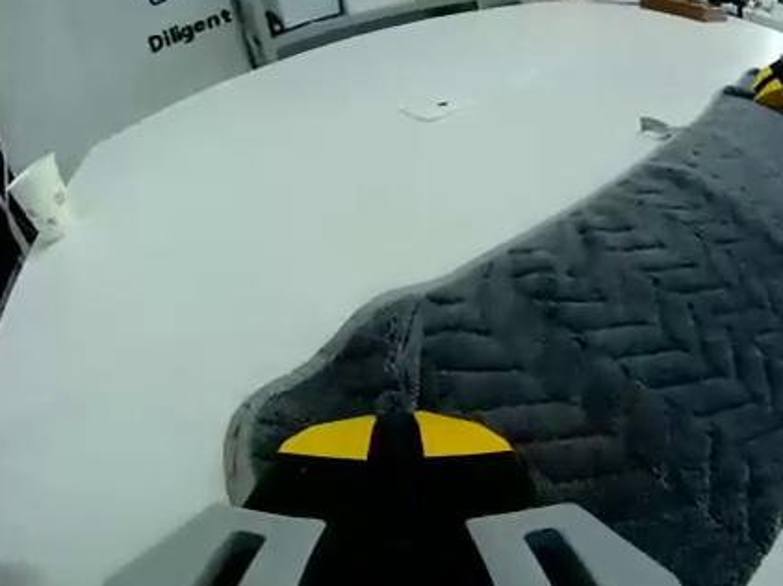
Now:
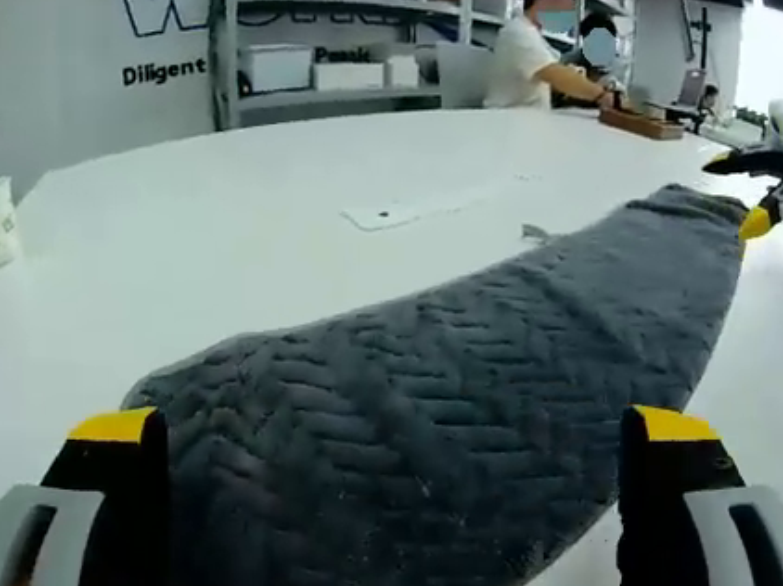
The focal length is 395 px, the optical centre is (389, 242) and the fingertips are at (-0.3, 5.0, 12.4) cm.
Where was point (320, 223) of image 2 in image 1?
[377, 121]
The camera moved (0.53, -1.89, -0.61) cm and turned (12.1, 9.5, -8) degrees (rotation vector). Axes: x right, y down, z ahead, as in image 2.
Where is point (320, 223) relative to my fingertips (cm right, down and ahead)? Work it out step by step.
In image 1: (377, 121)
Lens distortion: too large to triangulate
Depth ≈ 37.3 cm
Right of the camera ≈ -6.7 cm
Down from the camera ≈ -1.8 cm
From the fingertips = (right, down, depth) - fingertips = (-6.7, -1.8, 37.3) - (-0.3, 5.0, 12.4) = (-6.4, -6.8, 24.9) cm
Is that point where the fingertips would close? no
